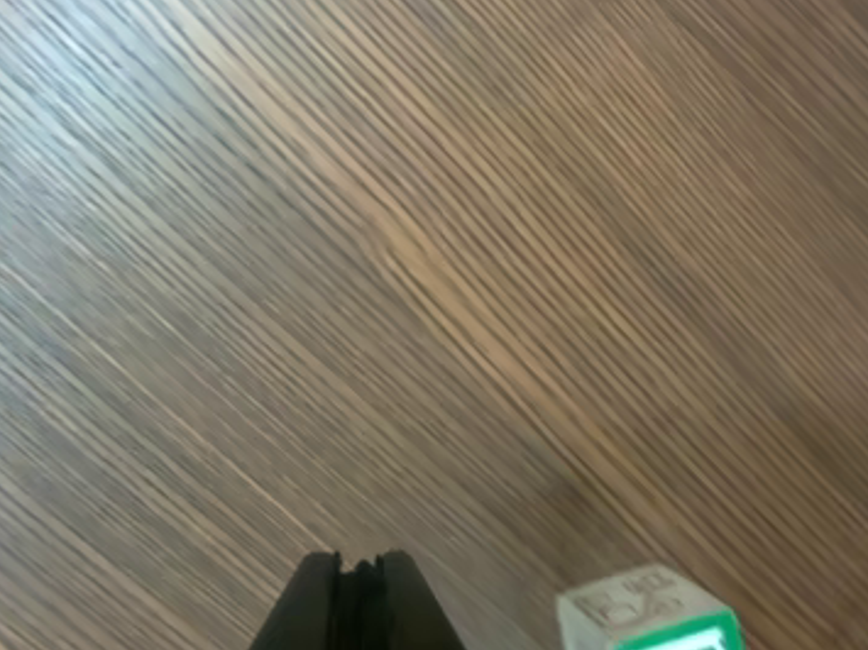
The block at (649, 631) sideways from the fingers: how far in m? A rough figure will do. right 0.06
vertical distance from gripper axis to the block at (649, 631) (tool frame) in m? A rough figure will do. down 0.06
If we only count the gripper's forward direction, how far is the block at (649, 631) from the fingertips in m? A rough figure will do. 0.05
